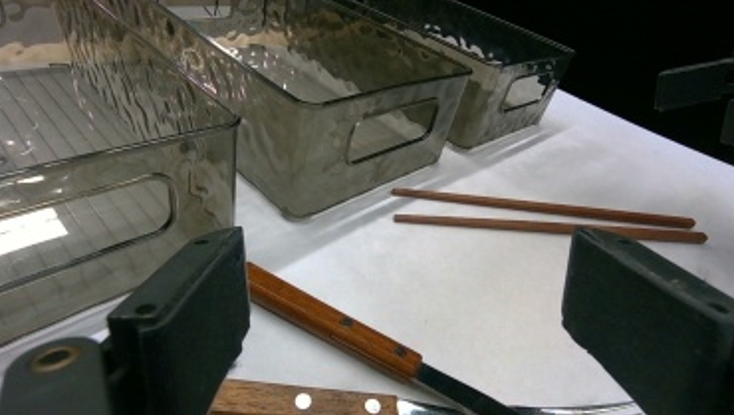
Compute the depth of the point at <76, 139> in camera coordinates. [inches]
10.9

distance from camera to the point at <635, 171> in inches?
16.3

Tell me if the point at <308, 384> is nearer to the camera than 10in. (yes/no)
yes

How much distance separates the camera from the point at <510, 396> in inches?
7.6

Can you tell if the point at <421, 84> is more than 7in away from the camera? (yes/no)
yes

